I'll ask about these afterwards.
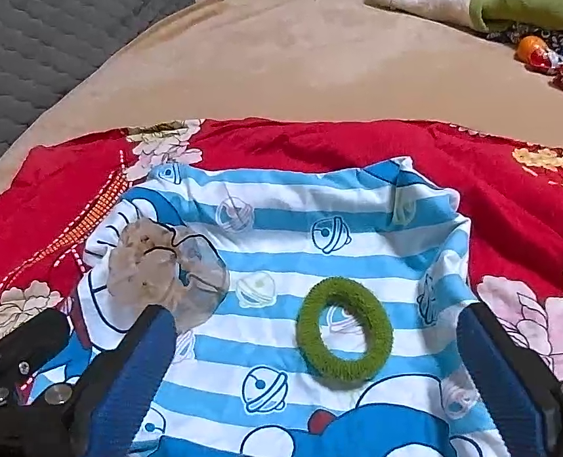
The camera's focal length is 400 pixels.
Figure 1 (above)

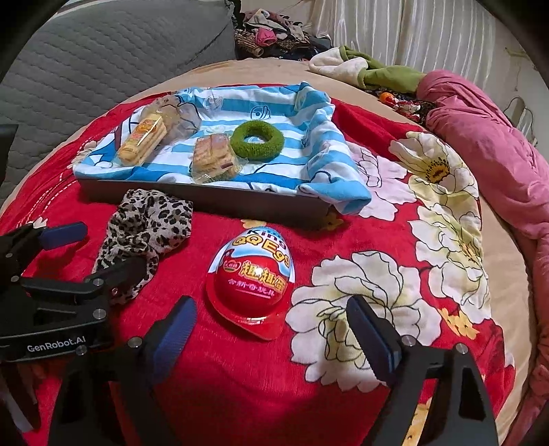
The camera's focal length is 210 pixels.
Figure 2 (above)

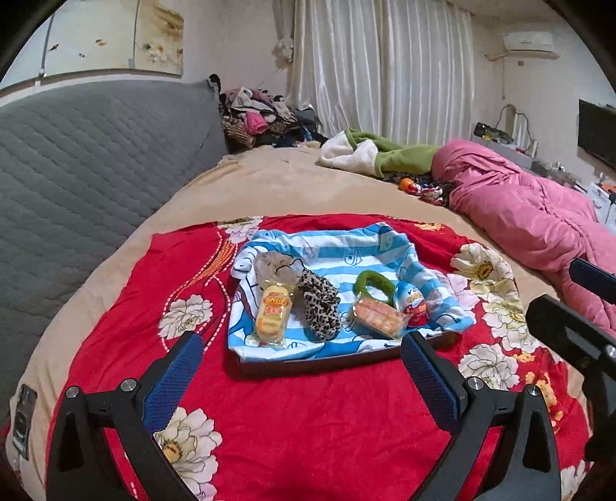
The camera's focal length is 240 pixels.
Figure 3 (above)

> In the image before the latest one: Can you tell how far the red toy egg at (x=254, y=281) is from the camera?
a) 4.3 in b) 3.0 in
a) 4.3 in
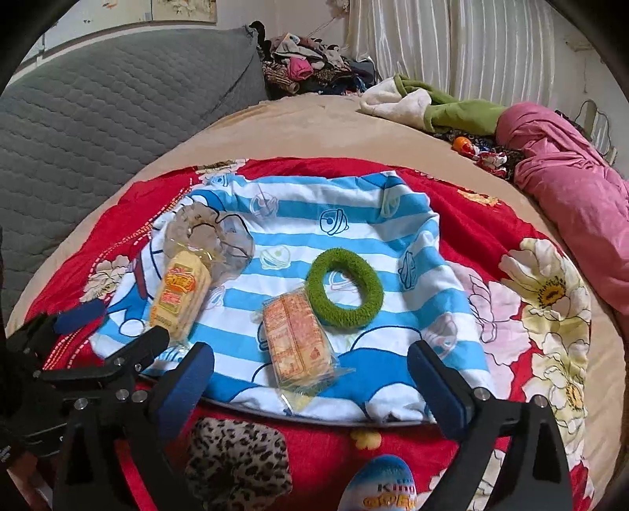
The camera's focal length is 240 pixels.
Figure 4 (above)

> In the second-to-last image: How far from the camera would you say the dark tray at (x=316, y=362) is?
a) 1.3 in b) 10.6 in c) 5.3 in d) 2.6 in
b) 10.6 in
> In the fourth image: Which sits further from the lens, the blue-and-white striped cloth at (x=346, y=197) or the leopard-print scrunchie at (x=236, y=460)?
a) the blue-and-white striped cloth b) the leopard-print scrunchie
a) the blue-and-white striped cloth
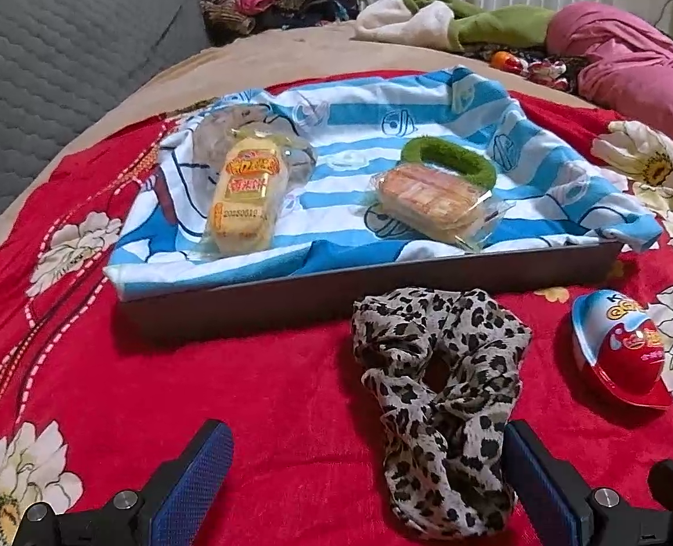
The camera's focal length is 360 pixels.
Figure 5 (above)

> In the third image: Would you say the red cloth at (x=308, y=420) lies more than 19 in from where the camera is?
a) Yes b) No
b) No
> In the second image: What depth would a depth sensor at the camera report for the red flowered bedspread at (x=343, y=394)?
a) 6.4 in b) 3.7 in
b) 3.7 in
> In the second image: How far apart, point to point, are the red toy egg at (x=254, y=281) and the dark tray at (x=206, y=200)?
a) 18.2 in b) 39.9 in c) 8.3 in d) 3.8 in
d) 3.8 in
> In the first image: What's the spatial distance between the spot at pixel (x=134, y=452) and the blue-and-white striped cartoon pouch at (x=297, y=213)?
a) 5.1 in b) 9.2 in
b) 9.2 in
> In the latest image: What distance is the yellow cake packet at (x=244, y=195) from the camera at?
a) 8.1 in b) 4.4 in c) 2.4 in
a) 8.1 in
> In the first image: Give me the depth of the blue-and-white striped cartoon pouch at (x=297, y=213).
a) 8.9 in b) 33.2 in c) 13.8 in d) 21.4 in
c) 13.8 in
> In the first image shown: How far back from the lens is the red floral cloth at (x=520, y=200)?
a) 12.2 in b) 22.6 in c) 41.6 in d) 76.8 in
a) 12.2 in
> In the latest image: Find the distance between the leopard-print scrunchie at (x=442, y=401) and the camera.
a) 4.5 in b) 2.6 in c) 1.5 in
a) 4.5 in
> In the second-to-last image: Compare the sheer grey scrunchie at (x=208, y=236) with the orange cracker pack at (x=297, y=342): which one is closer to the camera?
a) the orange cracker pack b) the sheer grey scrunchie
a) the orange cracker pack
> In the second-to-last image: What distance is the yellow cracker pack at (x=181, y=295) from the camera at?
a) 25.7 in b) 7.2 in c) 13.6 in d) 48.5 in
b) 7.2 in
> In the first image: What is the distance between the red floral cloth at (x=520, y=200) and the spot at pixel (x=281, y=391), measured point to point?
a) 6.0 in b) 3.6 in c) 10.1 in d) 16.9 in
c) 10.1 in
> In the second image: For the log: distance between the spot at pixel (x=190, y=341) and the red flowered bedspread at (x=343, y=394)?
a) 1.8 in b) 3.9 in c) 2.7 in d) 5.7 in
b) 3.9 in
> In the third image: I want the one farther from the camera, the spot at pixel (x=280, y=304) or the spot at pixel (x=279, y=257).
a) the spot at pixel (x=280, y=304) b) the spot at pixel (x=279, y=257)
b) the spot at pixel (x=279, y=257)
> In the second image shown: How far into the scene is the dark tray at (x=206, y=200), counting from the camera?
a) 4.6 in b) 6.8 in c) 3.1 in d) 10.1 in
b) 6.8 in
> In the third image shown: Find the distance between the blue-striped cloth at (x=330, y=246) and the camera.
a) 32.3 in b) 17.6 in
b) 17.6 in
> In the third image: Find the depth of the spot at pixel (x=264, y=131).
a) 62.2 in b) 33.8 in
a) 62.2 in
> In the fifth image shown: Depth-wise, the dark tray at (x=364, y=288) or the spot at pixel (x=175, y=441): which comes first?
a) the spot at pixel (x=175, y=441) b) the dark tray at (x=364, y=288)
a) the spot at pixel (x=175, y=441)
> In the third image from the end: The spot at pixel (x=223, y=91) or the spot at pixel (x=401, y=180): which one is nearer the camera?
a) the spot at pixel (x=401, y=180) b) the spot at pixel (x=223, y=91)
a) the spot at pixel (x=401, y=180)
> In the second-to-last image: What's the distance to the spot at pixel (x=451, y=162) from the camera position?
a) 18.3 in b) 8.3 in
a) 18.3 in
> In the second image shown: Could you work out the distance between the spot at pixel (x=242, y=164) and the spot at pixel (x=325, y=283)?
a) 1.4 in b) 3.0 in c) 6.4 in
c) 6.4 in
